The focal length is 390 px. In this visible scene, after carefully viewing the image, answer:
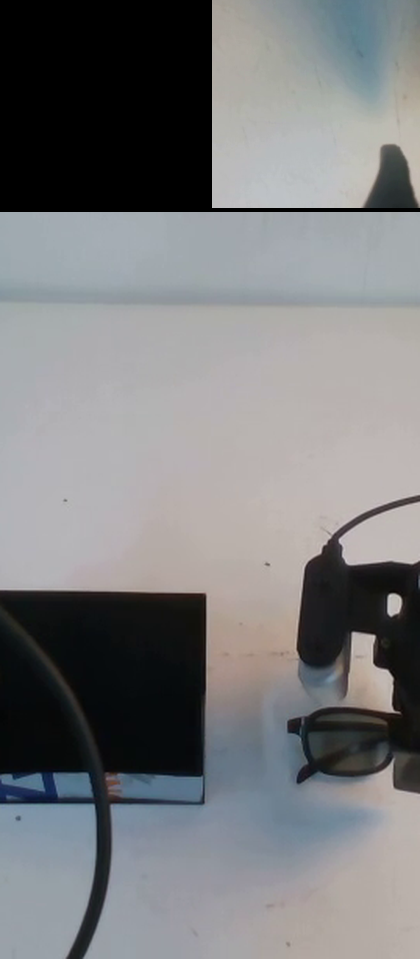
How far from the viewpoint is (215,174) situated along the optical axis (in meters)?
0.173

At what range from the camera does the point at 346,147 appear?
16.1cm

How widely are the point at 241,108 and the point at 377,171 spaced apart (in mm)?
62

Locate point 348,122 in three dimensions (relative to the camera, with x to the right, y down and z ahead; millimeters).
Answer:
(13, 7, 157)

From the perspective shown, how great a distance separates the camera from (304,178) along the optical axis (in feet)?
0.554

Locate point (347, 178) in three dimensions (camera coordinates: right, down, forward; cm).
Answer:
(1.4, 3.2, 16.6)

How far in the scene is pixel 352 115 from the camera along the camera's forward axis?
6.15 inches

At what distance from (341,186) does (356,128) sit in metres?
0.028

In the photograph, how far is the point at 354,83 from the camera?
0.152 m

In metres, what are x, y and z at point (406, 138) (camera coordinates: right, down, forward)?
(0.037, 0.014, 0.157)

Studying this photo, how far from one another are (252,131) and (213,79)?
0.086ft

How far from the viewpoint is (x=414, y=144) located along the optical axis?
0.516 ft

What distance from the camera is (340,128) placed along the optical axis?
6.26 inches

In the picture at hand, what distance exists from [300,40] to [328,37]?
0.035 feet

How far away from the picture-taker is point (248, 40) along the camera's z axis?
0.494 feet

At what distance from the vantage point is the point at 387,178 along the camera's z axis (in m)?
0.164

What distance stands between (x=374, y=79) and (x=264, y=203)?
0.246 ft

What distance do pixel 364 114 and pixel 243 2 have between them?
6.3 centimetres
